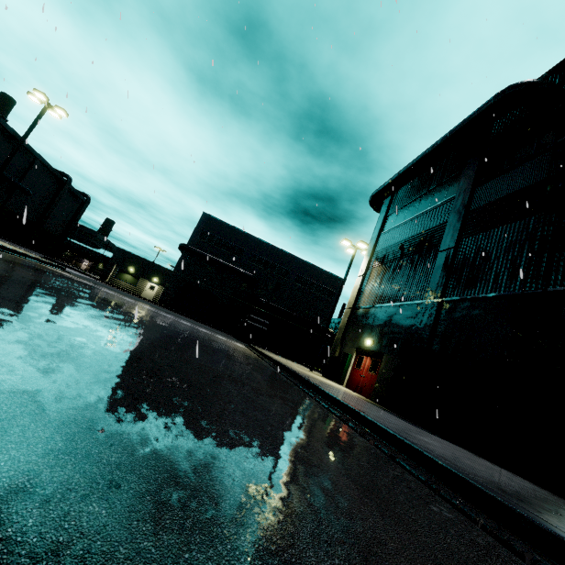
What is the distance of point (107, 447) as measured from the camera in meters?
1.66

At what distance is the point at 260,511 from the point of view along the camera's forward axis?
5.41ft

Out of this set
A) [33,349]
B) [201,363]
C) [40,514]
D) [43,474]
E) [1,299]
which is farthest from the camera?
[201,363]

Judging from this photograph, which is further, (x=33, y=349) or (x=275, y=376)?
(x=275, y=376)

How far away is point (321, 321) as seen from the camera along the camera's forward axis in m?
46.7

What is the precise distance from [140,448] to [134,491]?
0.44 meters

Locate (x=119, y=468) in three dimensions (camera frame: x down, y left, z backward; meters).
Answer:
(0.95, 0.83, -1.52)

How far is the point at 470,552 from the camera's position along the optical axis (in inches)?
88.4

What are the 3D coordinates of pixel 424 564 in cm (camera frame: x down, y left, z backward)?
(173, -87, -179)

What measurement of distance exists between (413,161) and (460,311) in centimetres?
1058

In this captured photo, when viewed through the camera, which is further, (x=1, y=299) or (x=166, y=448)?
(x=1, y=299)

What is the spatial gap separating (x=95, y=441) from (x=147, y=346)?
395 cm

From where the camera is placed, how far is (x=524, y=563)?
8.07 feet

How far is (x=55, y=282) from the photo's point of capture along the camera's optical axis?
10272 mm

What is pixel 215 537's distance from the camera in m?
1.31

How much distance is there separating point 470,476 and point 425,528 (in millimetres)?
2046

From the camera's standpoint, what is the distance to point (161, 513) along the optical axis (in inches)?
52.0

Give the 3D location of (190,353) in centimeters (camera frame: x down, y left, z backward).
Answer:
(162, 208, -670)

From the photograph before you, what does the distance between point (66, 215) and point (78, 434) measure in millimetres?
84739

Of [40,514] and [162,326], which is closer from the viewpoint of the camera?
[40,514]

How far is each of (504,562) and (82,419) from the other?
332cm

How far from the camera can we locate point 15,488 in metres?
1.14

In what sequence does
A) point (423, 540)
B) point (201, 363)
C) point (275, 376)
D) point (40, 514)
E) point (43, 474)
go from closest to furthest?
1. point (40, 514)
2. point (43, 474)
3. point (423, 540)
4. point (201, 363)
5. point (275, 376)
